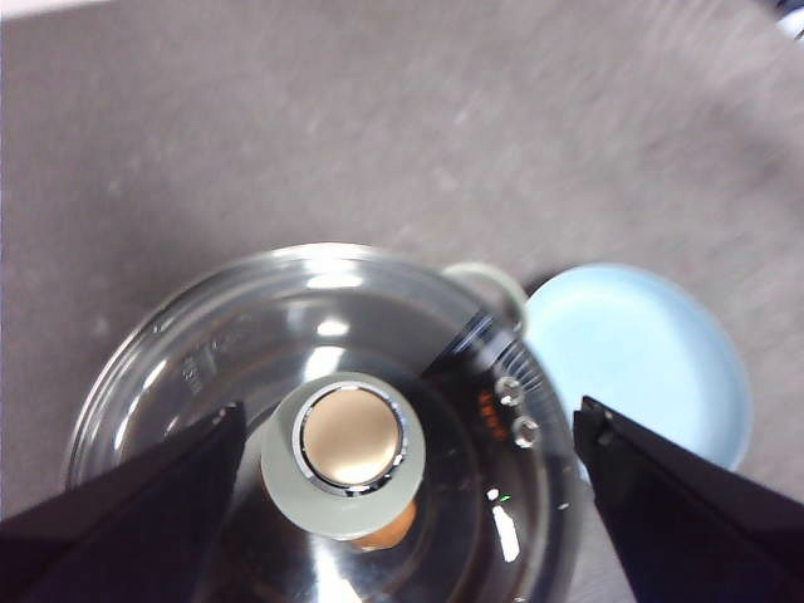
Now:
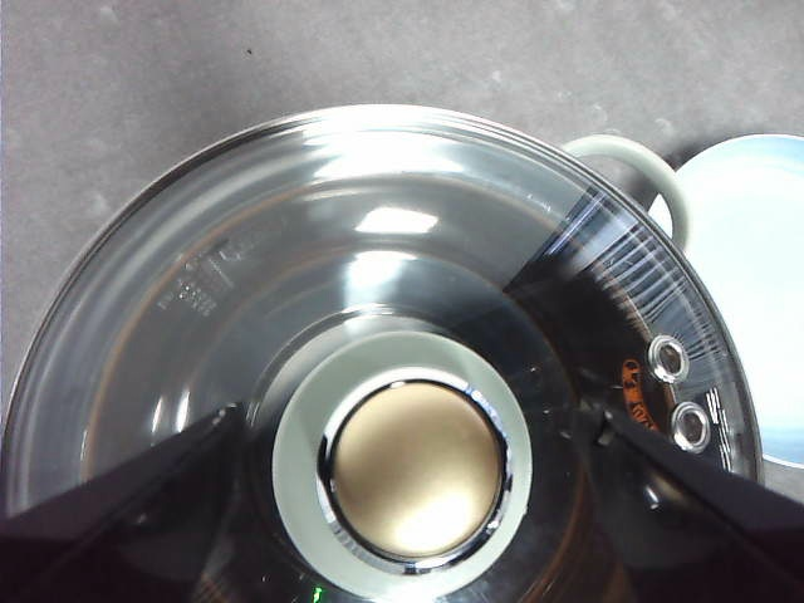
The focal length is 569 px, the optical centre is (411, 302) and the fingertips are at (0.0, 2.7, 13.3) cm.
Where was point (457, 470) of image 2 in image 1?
[375, 435]
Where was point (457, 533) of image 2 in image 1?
[376, 472]
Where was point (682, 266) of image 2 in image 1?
[518, 343]
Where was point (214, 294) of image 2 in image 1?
[204, 378]
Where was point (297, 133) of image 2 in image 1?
[268, 262]
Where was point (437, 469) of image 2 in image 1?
[364, 434]
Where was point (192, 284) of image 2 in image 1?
[192, 368]
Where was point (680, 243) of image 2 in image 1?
[523, 333]
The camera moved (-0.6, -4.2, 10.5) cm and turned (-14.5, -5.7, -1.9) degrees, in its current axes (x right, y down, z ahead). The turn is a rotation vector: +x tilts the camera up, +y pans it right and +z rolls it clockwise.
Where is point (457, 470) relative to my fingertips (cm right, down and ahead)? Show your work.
In image 1: (375, 435)
Lens distortion: small
Corrected for the turn = (375, 435) rotated by (14.5, 5.7, 1.9) degrees = (430, 288)
Disparity in y = 288 - 470 = -182 px
Pixels from centre = 288 - 302 = -14 px
Depth = (focal length * move down - pixels from centre * move ahead) / disparity = (569 * (-4.2) - (-14) * 10.5) / (-182) = (-2389.8 - (-147)) / (-182) = -2242.8 / (-182) = 12.3 cm
Right of the camera = (x - centre x) * depth / focal length = (457 - 411) * 12.3 / 569 = 1.0 cm
Down from the camera = (y - centre y) * depth / focal length = (470 - 302) * 12.3 / 569 = 3.6 cm
From the fingertips = (right, down, depth) - fingertips = (1.0, 3.6, 12.3) - (0.0, 2.7, 13.3) = (1.0, 0.9, -1.0) cm
If I closed now, would that point be between the fingertips? yes
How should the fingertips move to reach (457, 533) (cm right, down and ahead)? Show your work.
In image 1: (376, 472)
Lens distortion: small
Corrected for the turn = (376, 472) rotated by (14.5, 5.7, 1.9) degrees = (430, 323)
Disparity in y = 323 - 533 = -210 px
Pixels from centre = 323 - 302 = 21 px
Depth = (focal length * move down - pixels from centre * move ahead) / disparity = (569 * (-4.2) - 21 * 10.5) / (-210) = (-2389.8 - 220.5) / (-210) = -2610.3 / (-210) = 12.4 cm
Right of the camera = (x - centre x) * depth / focal length = (457 - 411) * 12.4 / 569 = 1.0 cm
Down from the camera = (y - centre y) * depth / focal length = (533 - 302) * 12.4 / 569 = 5.0 cm
From the fingertips = (right, down, depth) - fingertips = (1.0, 5.0, 12.4) - (0.0, 2.7, 13.3) = (1.0, 2.3, -0.9) cm
If I closed now, would that point be between the fingertips? no
